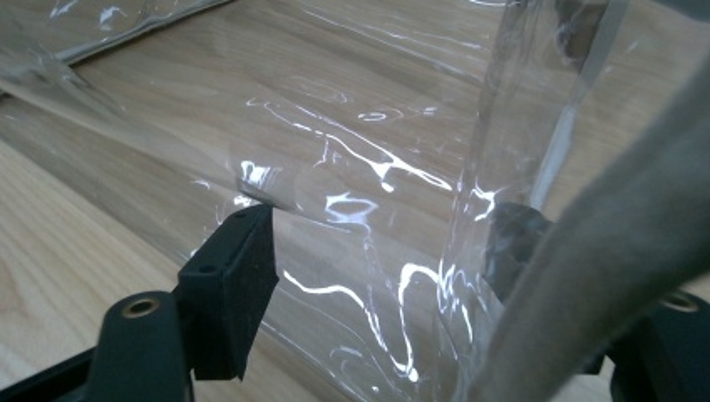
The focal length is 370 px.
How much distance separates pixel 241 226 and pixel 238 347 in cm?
2.4

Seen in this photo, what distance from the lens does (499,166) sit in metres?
0.19

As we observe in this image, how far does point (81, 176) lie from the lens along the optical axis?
14.9cm

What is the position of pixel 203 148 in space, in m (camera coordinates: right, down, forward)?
(-0.071, -0.025, 0.170)

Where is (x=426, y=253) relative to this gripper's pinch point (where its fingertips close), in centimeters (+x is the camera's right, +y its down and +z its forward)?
(1.9, 1.4, 2.7)

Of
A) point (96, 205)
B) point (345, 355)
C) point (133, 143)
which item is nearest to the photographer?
point (345, 355)

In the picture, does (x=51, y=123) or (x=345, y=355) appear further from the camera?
(x=51, y=123)

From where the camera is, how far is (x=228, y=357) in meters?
0.06

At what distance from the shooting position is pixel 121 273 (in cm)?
12.4

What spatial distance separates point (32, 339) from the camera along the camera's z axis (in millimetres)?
109

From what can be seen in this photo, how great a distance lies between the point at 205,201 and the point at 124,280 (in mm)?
39

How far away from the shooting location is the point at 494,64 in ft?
0.82

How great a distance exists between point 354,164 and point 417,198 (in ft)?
0.11

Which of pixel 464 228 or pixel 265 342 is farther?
pixel 464 228

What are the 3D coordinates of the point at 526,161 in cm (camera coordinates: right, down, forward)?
(9.4, -2.1, 19.7)

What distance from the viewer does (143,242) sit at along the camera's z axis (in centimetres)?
13.3

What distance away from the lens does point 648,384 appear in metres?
0.05

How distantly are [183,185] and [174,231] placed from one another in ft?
0.08

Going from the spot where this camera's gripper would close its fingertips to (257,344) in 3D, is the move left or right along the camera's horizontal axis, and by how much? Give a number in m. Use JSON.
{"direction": "left", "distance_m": 0.039}

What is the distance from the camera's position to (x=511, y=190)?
18.0cm

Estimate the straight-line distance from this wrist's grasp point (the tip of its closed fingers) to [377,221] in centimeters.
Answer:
4.0

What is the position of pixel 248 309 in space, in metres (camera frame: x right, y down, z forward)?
(-0.021, 0.021, 0.071)

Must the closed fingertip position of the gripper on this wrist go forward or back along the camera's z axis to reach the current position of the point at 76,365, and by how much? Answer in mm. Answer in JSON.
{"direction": "back", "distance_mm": 59}

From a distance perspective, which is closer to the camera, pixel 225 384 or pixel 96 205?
pixel 225 384

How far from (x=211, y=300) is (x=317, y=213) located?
0.09 m

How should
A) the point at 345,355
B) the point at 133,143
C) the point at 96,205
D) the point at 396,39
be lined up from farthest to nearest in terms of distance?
1. the point at 396,39
2. the point at 133,143
3. the point at 96,205
4. the point at 345,355

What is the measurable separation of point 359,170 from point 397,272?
0.06 metres
